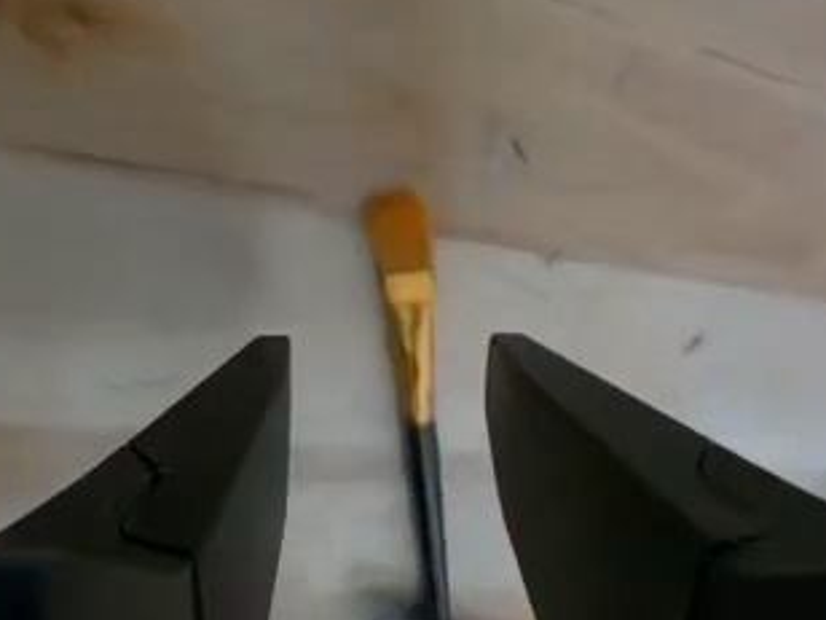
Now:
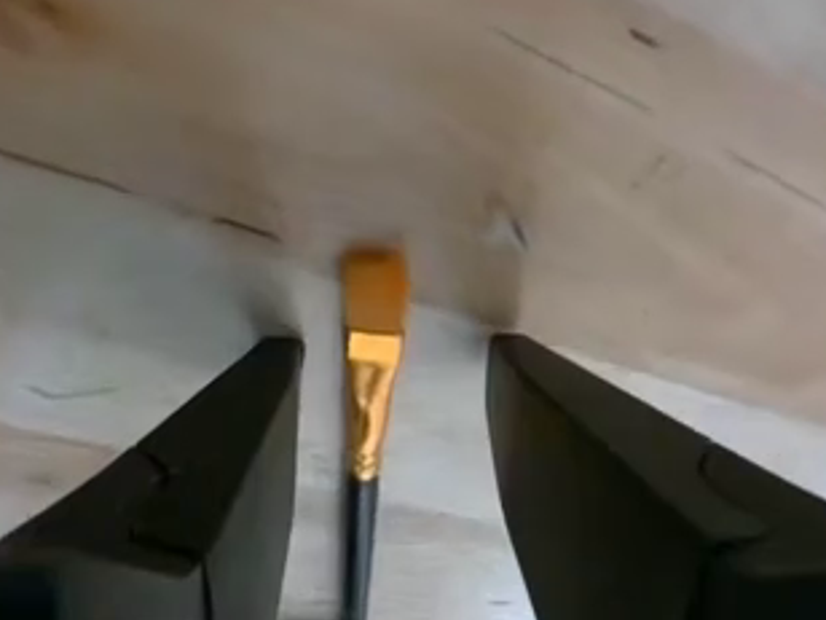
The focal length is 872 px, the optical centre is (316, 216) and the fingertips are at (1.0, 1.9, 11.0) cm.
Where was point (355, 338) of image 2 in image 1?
[389, 281]
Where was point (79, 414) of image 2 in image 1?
[148, 405]
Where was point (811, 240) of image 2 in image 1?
[786, 117]
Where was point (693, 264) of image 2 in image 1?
[684, 157]
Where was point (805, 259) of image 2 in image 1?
[785, 136]
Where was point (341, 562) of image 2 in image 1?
[414, 518]
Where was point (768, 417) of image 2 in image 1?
[779, 301]
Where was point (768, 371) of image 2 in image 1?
[774, 252]
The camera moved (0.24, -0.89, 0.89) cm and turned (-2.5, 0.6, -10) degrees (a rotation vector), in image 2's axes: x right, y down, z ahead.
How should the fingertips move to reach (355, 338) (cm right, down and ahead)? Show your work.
Same point in image 1: (389, 281)
Lens distortion: small
With the camera's turn undone = (389, 281) rotated by (2.5, -0.6, 10) degrees = (371, 254)
Shift in y = 254 - 338 = -84 px
Pixels from centre = 254 - 216 = 38 px
Depth = (focal length * move down - pixels from centre * move ahead) / shift = (872 * (-0.89) - 38 * 0.89) / (-84) = (-776.08 - 33.82) / (-84) = -809.9 / (-84) = 9.6 cm
Right of the camera = (x - centre x) * depth / focal length = (355 - 316) * 9.6 / 872 = 0.4 cm
Down from the camera = (y - centre y) * depth / focal length = (338 - 216) * 9.6 / 872 = 1.3 cm
Offset = (right, down, depth) - fingertips = (0.4, 1.3, 9.6) - (1.0, 1.9, 11.0) = (-0.6, -0.6, -1.4) cm
If I closed now, would that point be between the fingertips? yes
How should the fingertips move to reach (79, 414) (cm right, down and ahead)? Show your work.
Same point in image 1: (148, 405)
Lens distortion: small
With the camera's turn undone = (148, 405) rotated by (2.5, -0.6, 10) degrees = (113, 334)
Shift in y = 334 - 414 = -80 px
Pixels from centre = 334 - 216 = 118 px
Depth = (focal length * move down - pixels from centre * move ahead) / shift = (872 * (-0.89) - 118 * 0.89) / (-80) = (-776.08 - 105.02) / (-80) = -881.1 / (-80) = 11.0 cm
Right of the camera = (x - centre x) * depth / focal length = (79 - 316) * 11.0 / 872 = -3.0 cm
Down from the camera = (y - centre y) * depth / focal length = (414 - 216) * 11.0 / 872 = 2.5 cm
Offset = (right, down, depth) - fingertips = (-3.0, 2.5, 11.0) - (1.0, 1.9, 11.0) = (-4.0, 0.6, 0.0) cm
If I closed now, would that point be between the fingertips? maybe
